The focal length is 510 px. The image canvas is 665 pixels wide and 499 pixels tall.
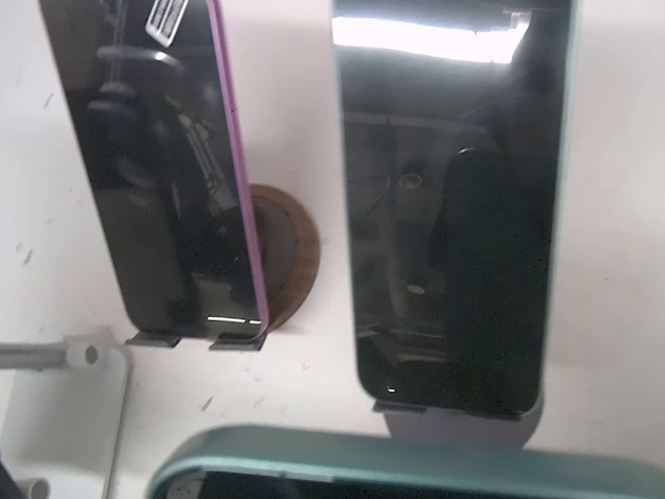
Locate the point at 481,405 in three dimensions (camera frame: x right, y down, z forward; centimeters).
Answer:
(5.6, 5.4, 18.0)

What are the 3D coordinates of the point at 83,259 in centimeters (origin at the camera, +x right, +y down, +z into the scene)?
(-14.8, 0.9, 34.8)

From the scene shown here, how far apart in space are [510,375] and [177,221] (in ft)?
0.522

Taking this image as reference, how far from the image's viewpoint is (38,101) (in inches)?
16.58

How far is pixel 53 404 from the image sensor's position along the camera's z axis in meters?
0.302

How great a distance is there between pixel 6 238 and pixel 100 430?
5.92 inches

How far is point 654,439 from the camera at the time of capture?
0.702 ft

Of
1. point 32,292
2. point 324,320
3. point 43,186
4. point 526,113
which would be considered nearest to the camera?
point 526,113

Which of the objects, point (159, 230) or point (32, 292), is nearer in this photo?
point (159, 230)

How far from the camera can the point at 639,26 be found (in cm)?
31.9

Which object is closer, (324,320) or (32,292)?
(324,320)

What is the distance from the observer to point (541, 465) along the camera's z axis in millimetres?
58

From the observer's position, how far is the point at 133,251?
259mm

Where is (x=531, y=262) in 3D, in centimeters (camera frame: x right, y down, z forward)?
(6.6, 0.4, 16.0)

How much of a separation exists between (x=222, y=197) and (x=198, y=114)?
0.104 ft

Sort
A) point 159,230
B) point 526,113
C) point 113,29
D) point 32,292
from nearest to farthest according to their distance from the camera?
point 526,113 < point 113,29 < point 159,230 < point 32,292

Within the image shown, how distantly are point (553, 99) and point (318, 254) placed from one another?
179 millimetres

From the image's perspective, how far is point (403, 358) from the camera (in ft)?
0.613

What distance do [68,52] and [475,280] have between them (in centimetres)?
18.3

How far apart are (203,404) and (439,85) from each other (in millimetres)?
203

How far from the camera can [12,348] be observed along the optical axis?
26.4 cm

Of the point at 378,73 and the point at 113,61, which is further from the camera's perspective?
the point at 113,61

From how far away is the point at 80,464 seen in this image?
0.924ft
